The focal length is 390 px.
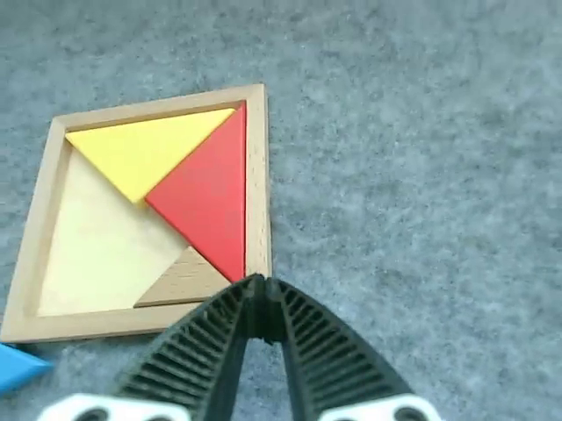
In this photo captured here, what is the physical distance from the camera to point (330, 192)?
174 millimetres

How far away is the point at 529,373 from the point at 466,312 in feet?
0.088

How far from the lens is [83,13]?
26.1cm

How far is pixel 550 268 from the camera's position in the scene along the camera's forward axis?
0.145 m

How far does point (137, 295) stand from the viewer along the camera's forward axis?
0.169 meters

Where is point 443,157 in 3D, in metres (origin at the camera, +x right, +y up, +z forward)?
(0.066, 0.023, 0.171)

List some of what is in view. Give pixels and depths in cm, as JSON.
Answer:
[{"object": "yellow triangle", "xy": [149, 144], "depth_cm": 19.4}, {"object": "small wood-coloured triangle", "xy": [184, 281], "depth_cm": 16.1}, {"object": "red triangle", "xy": [212, 196], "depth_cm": 17.5}, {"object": "square wooden tray", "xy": [257, 174], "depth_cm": 17.6}]

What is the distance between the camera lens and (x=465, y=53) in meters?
0.190

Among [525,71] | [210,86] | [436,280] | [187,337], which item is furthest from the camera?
[210,86]

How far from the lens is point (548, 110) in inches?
6.68

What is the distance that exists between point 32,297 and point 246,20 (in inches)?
7.13

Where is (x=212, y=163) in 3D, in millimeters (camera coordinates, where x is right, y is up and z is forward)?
(-36, 22, 182)

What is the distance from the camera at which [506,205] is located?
158 millimetres

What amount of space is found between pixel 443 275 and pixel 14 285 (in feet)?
0.606

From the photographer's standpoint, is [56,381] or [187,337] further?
[56,381]

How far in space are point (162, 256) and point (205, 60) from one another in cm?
11.6

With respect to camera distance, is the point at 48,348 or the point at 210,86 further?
the point at 210,86

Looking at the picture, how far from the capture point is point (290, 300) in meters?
0.116
